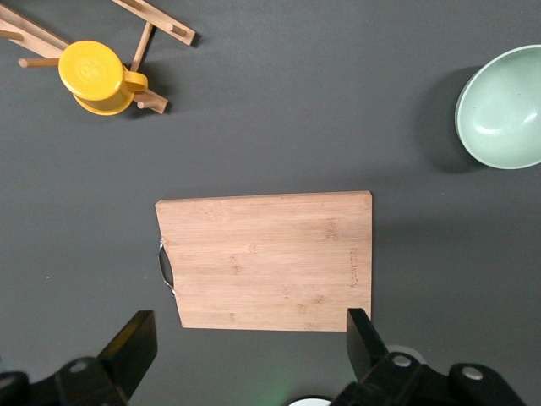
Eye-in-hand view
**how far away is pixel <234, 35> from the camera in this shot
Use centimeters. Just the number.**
43.3

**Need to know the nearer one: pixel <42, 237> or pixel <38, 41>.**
pixel <38, 41>

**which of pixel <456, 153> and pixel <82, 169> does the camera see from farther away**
pixel <82, 169>

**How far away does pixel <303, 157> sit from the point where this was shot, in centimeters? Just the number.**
47.2

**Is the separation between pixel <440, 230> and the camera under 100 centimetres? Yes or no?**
yes

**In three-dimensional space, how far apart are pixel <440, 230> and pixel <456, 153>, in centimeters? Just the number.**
11.3

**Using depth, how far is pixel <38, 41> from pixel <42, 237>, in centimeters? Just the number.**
33.6

